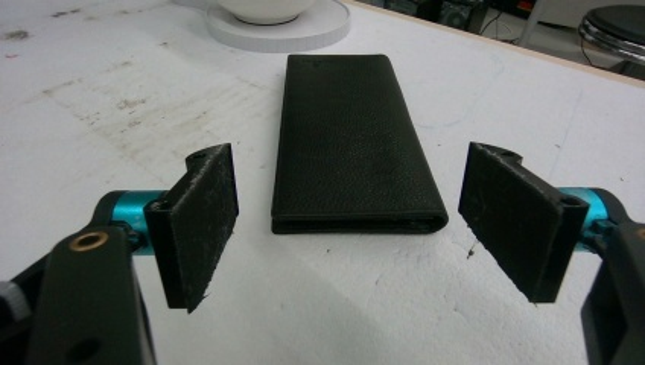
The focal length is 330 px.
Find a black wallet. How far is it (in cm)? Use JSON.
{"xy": [355, 186], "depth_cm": 18.4}
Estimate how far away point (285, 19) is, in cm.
35.0
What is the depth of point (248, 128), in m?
0.244
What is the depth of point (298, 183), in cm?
18.5
